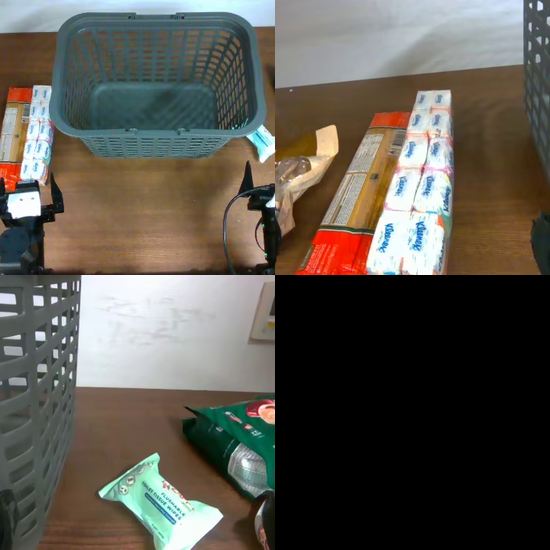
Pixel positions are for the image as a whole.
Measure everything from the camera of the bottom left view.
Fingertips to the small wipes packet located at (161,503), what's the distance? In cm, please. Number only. 18.1
